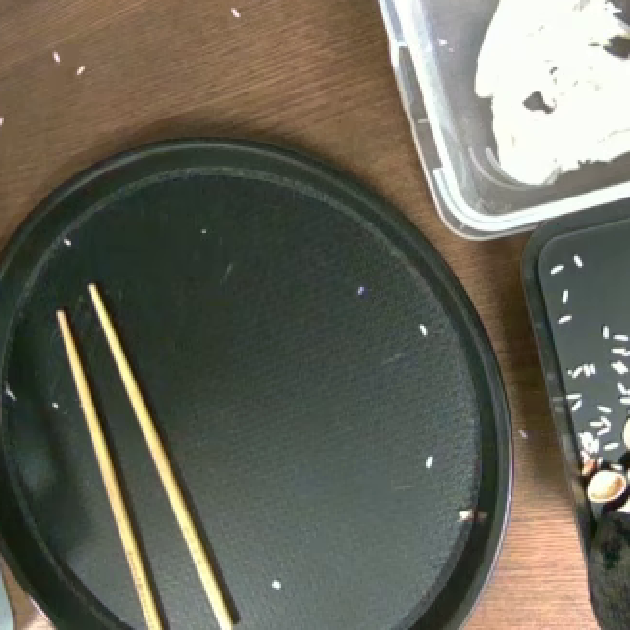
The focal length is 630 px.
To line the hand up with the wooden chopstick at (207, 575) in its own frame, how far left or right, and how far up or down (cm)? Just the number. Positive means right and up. (-5.5, -25.0)
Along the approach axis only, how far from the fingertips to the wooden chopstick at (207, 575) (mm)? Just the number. 224
